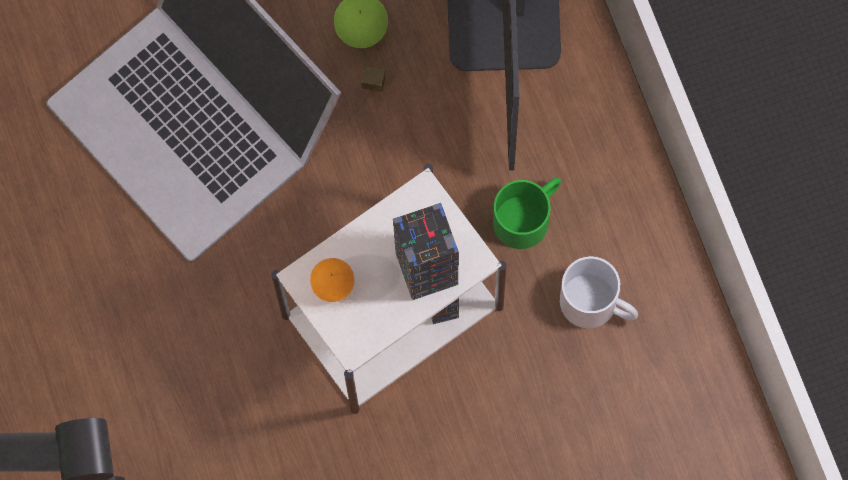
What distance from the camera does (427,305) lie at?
415.7 centimetres

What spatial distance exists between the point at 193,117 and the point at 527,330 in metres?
0.600

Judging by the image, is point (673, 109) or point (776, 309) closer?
point (673, 109)

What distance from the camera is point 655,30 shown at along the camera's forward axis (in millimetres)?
4354

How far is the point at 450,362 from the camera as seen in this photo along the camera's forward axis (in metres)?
4.404

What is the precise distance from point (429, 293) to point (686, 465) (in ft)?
1.650

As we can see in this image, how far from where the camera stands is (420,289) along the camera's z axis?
4.110 m

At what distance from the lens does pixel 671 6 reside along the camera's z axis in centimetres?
535.3

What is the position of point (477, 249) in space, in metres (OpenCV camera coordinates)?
(0.075, 0.013, 4.176)

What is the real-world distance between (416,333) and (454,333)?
0.185 feet

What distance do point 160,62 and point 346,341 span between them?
0.622m

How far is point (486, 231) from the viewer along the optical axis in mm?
4452

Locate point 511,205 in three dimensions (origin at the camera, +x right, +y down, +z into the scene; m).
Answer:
(0.131, -0.052, 4.458)

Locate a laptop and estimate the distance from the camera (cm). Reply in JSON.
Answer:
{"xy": [199, 115], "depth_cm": 448.8}

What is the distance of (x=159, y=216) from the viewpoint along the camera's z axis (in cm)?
445.1

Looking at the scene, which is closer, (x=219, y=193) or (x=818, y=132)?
(x=219, y=193)

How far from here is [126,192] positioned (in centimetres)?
446.2
